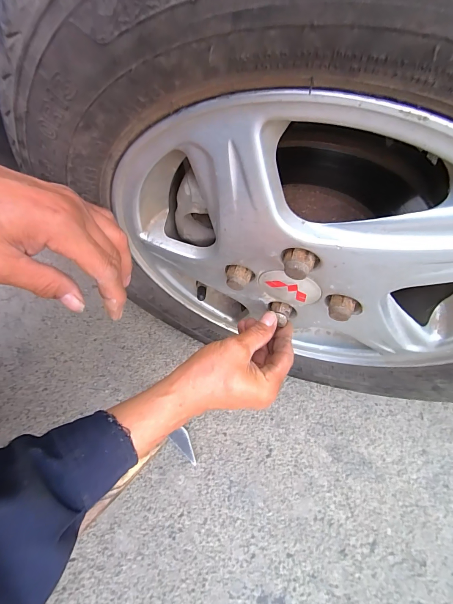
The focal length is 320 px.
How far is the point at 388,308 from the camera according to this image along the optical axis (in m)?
0.29

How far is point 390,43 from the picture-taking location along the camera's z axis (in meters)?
0.11

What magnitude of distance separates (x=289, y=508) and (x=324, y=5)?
1.739 ft

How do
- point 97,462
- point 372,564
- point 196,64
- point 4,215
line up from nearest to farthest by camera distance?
1. point 196,64
2. point 4,215
3. point 97,462
4. point 372,564

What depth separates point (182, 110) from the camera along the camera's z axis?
17.3cm

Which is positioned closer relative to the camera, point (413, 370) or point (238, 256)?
point (238, 256)

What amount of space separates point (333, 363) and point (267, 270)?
203 mm

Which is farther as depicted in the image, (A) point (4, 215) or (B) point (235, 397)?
(B) point (235, 397)

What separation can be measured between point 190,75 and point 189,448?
443mm

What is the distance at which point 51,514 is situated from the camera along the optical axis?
21.9 centimetres

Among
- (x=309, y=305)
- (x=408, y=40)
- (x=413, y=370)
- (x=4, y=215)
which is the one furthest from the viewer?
(x=413, y=370)

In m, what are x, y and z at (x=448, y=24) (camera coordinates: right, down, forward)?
(0.068, -0.087, 0.101)

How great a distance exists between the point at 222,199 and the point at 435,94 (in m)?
0.13

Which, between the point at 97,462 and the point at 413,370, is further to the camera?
the point at 413,370

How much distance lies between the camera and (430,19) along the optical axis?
0.10 meters

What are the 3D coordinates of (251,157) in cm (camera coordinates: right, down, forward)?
(1.3, -8.7, 19.0)

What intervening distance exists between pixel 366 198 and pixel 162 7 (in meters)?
0.19

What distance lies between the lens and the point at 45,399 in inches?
18.75

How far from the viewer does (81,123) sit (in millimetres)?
185

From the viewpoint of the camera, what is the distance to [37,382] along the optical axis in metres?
0.48

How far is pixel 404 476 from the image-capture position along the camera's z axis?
1.575 feet

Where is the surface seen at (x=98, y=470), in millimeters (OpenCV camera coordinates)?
(-103, 134, 248)

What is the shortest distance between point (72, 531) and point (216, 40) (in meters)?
0.31
